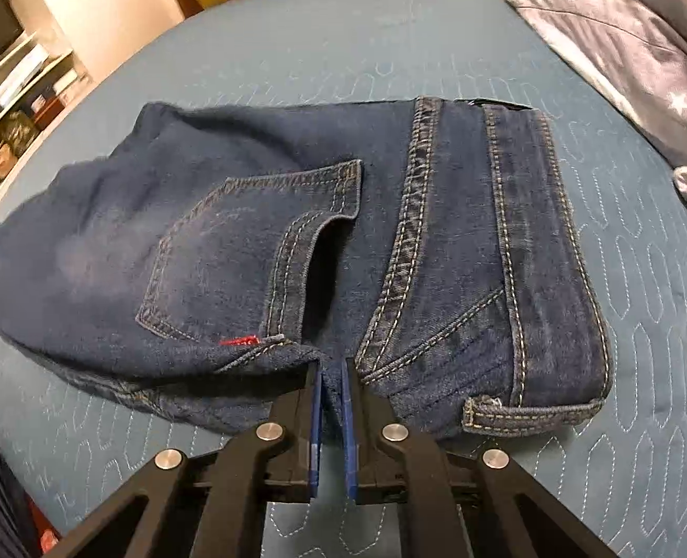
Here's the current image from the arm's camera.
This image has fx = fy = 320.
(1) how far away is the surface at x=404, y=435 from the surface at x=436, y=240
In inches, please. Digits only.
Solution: 3.6
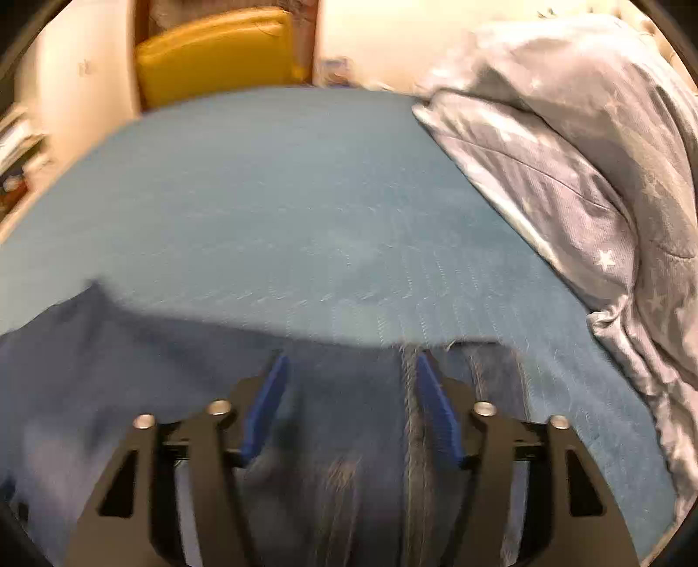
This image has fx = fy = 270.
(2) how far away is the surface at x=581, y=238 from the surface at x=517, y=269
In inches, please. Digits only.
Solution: 3.9
